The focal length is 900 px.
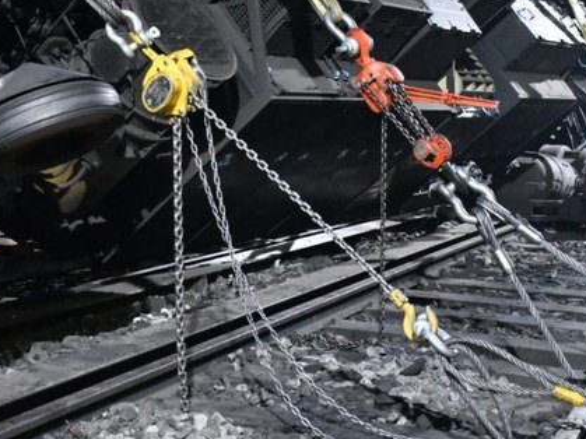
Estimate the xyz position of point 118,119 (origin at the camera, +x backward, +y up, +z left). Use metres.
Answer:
(-3.19, 0.35, 0.62)

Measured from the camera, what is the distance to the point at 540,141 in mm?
8681

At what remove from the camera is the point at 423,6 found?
504cm

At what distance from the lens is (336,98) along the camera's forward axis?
470 cm

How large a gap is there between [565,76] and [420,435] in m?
5.72

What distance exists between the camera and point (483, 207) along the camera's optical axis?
3143 mm

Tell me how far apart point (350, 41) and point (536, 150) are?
5.72m

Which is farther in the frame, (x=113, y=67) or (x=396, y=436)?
(x=113, y=67)

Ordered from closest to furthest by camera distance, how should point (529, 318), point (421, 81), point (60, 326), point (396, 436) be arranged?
point (396, 436), point (60, 326), point (529, 318), point (421, 81)

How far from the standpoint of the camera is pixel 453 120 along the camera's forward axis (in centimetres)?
634

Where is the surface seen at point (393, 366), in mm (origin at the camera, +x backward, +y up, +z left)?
(-3640, -599, -409)

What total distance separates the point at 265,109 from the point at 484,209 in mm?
1484

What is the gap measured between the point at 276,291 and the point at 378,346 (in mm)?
867

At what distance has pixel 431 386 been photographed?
3398 mm

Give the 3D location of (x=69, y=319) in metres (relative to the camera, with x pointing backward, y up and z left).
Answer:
(-3.97, -0.44, 0.99)

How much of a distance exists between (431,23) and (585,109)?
4.63 meters

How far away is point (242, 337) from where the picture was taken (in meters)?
3.76

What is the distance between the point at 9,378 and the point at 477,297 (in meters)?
2.86

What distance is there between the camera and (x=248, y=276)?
17.3ft

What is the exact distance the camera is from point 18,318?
3.68 meters

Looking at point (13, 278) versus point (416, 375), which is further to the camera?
point (13, 278)

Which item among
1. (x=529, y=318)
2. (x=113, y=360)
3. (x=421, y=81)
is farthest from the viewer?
(x=421, y=81)
